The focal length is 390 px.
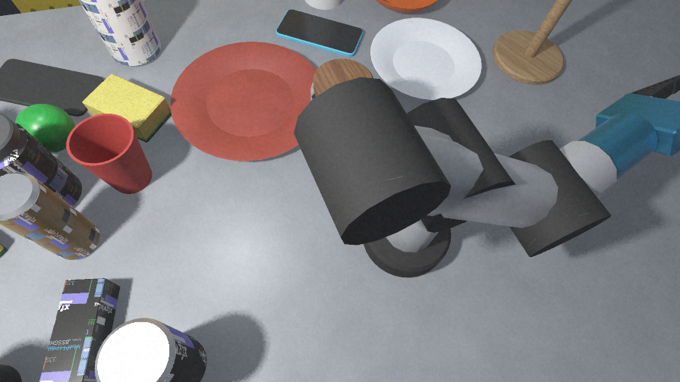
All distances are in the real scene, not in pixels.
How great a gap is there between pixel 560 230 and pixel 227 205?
15.69 inches

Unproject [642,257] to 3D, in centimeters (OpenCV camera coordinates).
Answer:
(41.7, 9.1, 54.0)

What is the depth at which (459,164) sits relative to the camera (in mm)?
301

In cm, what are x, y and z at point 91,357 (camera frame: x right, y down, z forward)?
(-26.0, 17.4, 41.0)

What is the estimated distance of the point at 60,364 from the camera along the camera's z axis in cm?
39.9

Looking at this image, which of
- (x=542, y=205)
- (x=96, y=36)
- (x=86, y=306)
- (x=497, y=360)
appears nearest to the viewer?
(x=542, y=205)

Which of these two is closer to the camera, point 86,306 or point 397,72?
point 86,306

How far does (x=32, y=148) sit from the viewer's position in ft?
1.418

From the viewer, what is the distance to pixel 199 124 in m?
0.581

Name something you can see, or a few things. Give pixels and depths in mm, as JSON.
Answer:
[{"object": "cup", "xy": [107, 145], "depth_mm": 513}, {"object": "ball", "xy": [47, 125], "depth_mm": 509}, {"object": "plate", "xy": [426, 58], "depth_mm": 683}]

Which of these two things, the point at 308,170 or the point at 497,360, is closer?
the point at 497,360

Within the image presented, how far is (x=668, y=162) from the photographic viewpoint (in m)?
0.617

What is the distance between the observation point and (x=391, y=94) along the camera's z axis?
0.946 ft

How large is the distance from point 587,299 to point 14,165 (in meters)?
0.694

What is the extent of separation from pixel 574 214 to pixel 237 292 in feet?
1.244

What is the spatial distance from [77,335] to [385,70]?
21.76 inches

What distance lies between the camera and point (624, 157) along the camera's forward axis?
0.409 metres

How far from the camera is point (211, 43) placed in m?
0.672
